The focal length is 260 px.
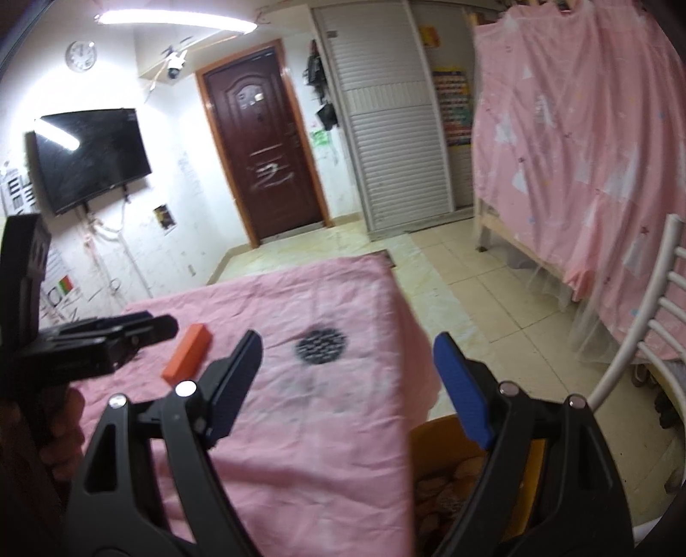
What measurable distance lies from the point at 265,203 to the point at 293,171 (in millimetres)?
444

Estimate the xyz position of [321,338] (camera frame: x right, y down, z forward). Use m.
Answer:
(-0.027, 0.068, 0.259)

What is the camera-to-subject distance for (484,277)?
4.665 feet

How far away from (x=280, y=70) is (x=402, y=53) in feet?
4.084

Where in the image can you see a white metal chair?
(643, 309)

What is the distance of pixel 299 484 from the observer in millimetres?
131

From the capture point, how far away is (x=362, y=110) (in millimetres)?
1665

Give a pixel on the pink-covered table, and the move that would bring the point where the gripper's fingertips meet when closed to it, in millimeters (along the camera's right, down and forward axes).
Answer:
[300,471], offset (-33, 100, 8)

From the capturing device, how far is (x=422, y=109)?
5.528 feet

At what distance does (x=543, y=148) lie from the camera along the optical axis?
85.7cm

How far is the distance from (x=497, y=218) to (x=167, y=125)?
2.746 m

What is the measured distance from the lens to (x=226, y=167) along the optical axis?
2.278 m

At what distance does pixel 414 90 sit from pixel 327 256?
4.942ft

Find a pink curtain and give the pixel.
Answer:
(600, 150)

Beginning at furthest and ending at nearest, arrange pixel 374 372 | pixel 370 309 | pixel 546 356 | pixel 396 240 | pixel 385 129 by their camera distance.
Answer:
pixel 396 240 > pixel 385 129 > pixel 546 356 > pixel 370 309 > pixel 374 372

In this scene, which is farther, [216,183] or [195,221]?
[216,183]

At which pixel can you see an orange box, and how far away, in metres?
(189, 354), 0.250 metres

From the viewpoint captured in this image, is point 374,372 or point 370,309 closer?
point 374,372

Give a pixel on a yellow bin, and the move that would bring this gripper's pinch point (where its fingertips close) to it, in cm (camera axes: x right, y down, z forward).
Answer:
(433, 450), offset (10.9, 19.5, 13.8)

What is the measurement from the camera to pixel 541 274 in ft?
3.416

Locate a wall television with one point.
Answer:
(90, 159)

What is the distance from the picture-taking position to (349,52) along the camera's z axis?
1432 mm

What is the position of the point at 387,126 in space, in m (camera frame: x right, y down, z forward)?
(0.294, -1.065, 1.739)
